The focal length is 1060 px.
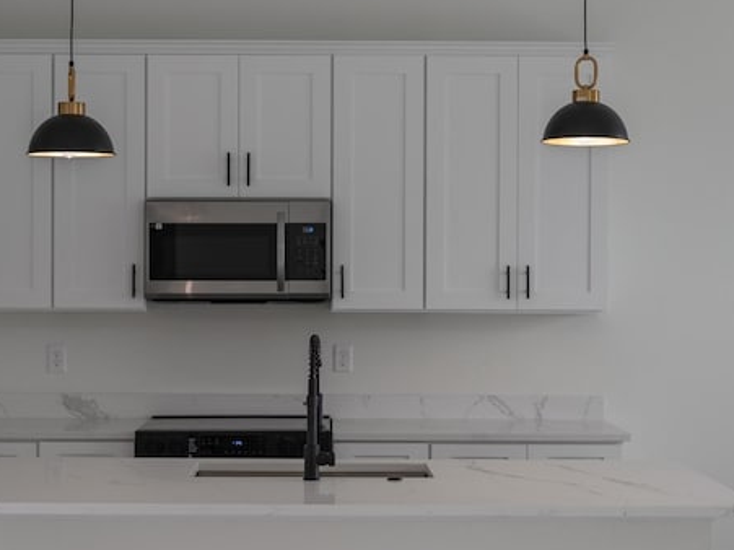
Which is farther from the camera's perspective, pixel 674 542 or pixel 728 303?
pixel 728 303

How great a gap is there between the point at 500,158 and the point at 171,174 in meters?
1.31

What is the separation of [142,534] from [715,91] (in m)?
3.16

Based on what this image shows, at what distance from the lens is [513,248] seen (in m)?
4.27

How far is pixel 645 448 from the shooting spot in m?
4.59

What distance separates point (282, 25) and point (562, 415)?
2.06 metres

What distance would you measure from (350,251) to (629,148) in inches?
51.7

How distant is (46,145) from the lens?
10.3 ft

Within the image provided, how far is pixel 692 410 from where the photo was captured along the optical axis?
460 centimetres

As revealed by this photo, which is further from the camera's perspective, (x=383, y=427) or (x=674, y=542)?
(x=383, y=427)

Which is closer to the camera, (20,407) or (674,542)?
(674,542)

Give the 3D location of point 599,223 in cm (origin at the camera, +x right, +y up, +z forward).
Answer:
(92, 20, 426)

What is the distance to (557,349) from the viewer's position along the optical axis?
4613mm

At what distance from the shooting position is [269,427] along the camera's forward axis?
413cm

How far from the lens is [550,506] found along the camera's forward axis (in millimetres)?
2575

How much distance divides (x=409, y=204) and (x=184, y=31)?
125cm

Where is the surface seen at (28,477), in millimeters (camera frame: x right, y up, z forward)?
(-925, -554, 2860)

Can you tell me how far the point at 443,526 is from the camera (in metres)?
2.73

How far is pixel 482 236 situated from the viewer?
14.0ft

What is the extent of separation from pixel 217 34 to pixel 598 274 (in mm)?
1893

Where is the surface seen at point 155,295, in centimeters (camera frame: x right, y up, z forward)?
(-83, -8, 416)
